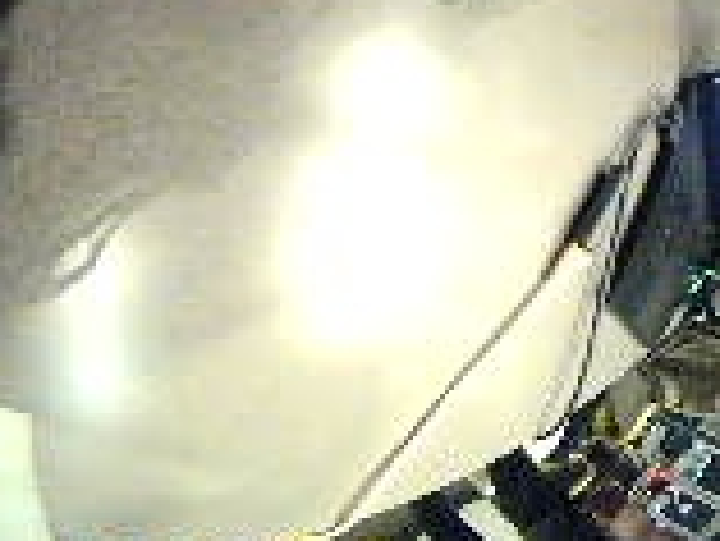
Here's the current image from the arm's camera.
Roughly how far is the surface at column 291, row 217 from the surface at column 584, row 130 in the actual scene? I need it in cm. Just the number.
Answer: 18.0
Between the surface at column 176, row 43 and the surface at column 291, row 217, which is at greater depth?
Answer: surface at column 291, row 217
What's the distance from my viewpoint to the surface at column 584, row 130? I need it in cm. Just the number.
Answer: 17.0
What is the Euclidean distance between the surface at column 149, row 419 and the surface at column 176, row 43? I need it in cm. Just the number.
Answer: 13.5
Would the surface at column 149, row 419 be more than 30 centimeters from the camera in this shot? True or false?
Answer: false
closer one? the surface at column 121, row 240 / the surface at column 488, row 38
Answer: surface at column 121, row 240
